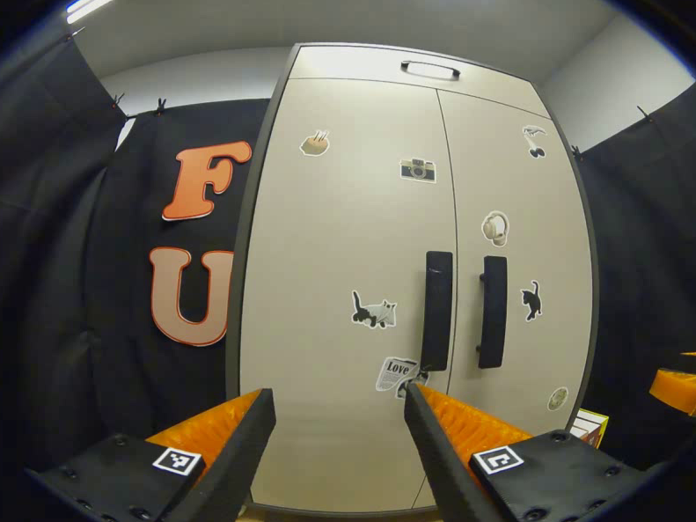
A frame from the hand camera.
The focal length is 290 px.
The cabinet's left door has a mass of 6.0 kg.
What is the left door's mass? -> The left door's mass is 6.0 kg.
please estimate depth for the beige shoe cabinet at pixel (340, 248)
In cm, please. -> 34.5
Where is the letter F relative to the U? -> The letter F is above the letter U on the black curtain.
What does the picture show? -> It shows a gripper in front of a closed beige cabinet decorated with stickers.
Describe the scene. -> A tall beige cabinet with two doors and dark handles stands in front of black curtains, with several stickers on its doors. Large orange and pinkish letters hang on the curtain to the left. Two gripper fingers with orange pads and black-and-white markers reach in from the bottom.
